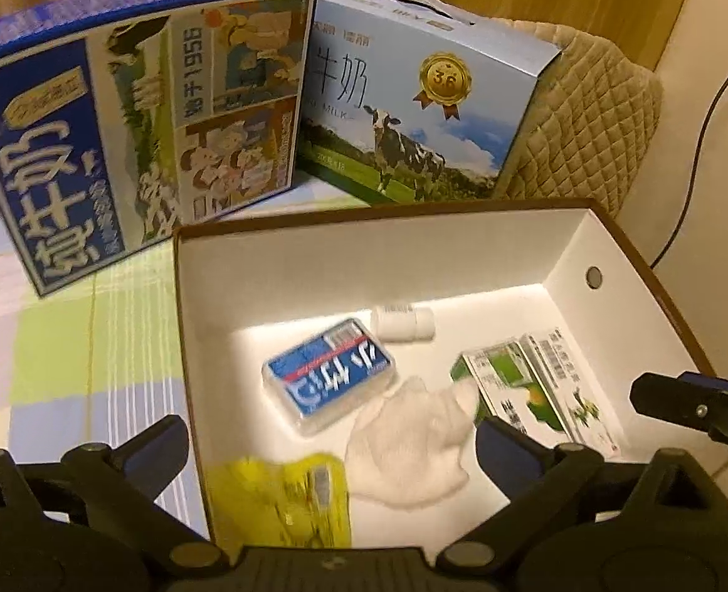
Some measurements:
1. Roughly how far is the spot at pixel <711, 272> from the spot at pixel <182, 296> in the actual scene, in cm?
Roughly 78.5 centimetres in a straight line.
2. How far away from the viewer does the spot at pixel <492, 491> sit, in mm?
Close to 314 millimetres.
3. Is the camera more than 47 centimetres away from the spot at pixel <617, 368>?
no
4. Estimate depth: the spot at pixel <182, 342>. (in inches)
Its depth is about 8.6 inches.
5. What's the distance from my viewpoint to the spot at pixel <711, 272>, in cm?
Roughly 63.0 centimetres.
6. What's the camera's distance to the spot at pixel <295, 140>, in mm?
Around 435 millimetres.
